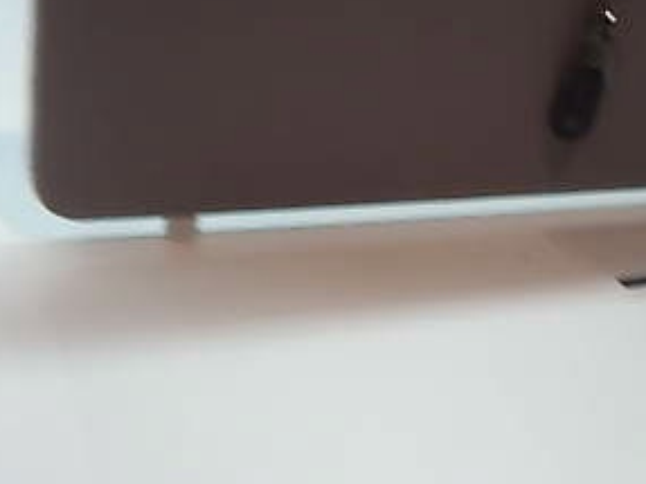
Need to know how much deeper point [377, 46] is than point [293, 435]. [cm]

Roughly 15.8 cm farther from the camera.

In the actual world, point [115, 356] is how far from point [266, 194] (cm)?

My estimate is 19.2 cm.

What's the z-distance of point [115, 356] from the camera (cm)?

Close to 62.6 cm.

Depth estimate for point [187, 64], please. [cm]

Roughly 69.0 cm.

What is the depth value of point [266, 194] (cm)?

Its depth is about 76.6 cm.

